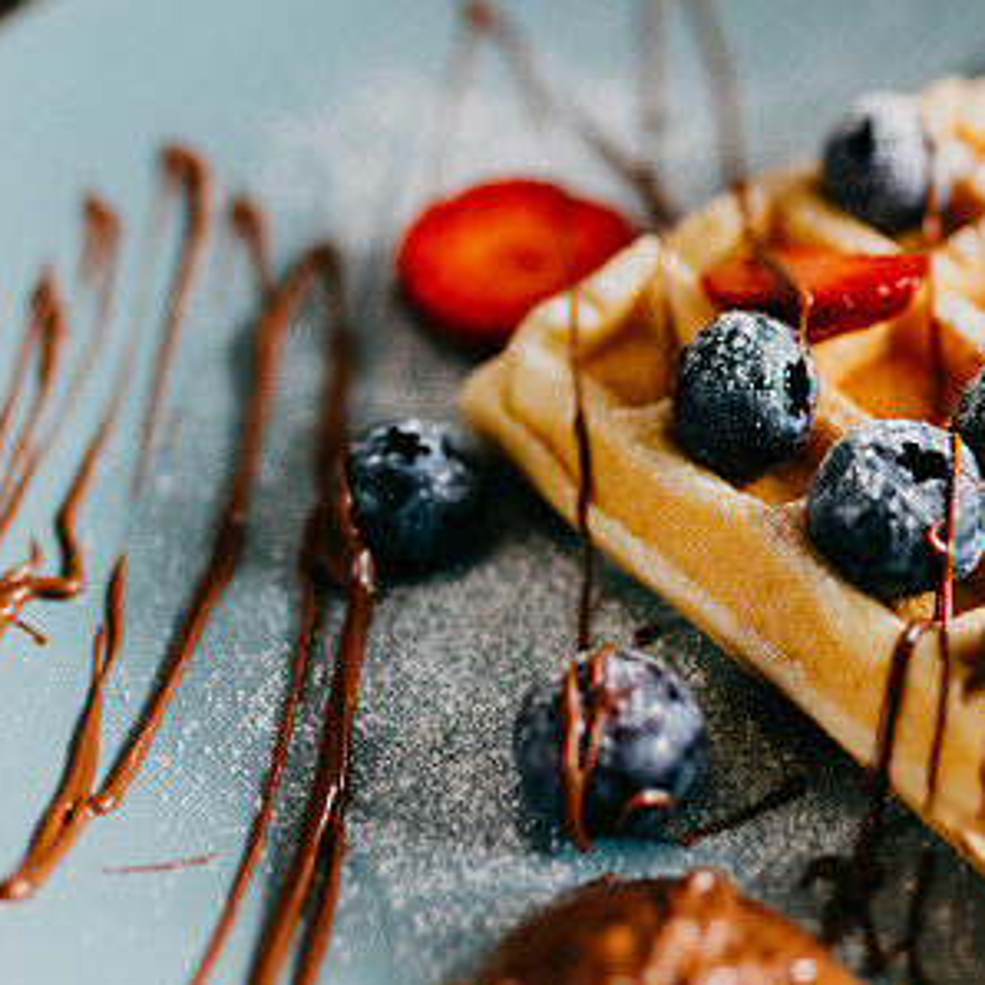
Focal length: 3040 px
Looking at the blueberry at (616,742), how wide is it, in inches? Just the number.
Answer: 0.8
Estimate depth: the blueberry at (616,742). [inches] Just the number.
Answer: 12.2
